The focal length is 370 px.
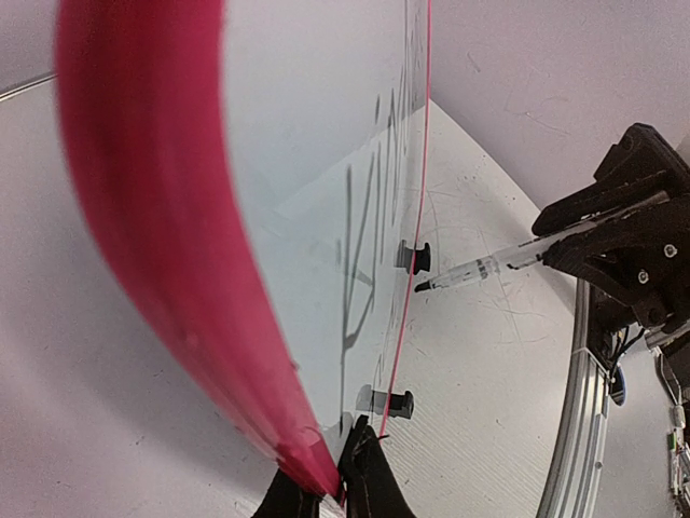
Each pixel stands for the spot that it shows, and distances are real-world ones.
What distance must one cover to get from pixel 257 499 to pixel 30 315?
0.20 meters

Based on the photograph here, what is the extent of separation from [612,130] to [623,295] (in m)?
0.59

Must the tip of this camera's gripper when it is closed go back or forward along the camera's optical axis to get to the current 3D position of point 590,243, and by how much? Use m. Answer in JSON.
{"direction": "forward", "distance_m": 0.031}

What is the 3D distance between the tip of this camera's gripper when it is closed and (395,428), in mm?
210

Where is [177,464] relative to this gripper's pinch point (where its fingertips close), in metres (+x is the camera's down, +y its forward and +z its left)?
(0.082, 0.097, 0.100)

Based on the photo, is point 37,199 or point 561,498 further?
point 561,498

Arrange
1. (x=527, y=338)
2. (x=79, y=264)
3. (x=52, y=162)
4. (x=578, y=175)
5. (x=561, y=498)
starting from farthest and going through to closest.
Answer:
(x=578, y=175)
(x=527, y=338)
(x=561, y=498)
(x=52, y=162)
(x=79, y=264)

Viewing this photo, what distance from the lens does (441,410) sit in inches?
12.08

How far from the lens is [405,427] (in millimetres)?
281

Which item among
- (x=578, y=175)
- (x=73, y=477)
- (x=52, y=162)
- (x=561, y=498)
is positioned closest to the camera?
(x=73, y=477)

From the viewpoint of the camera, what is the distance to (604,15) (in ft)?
1.42

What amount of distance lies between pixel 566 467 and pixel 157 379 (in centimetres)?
44.6

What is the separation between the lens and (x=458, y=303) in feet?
1.29

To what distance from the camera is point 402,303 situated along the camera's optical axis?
0.35 metres

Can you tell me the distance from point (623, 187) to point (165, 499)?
295mm

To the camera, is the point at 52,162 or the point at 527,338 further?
the point at 527,338

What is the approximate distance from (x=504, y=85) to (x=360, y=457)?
0.73 meters

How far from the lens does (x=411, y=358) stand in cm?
32.2

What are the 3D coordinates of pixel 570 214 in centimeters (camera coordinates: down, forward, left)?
(-1.5, 12.7, -9.5)

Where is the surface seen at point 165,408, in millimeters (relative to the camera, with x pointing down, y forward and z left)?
(102, 208, 111)

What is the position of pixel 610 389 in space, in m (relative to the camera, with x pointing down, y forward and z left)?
(0.222, 0.452, -0.446)

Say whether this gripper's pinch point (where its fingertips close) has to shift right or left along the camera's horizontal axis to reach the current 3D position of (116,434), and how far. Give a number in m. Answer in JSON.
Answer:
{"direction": "left", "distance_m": 0.138}

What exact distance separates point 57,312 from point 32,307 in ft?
0.07

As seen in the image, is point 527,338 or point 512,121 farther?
point 512,121

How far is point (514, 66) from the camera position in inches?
22.94

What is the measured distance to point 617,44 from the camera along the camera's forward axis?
44.6 cm

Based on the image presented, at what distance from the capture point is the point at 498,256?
0.466 ft
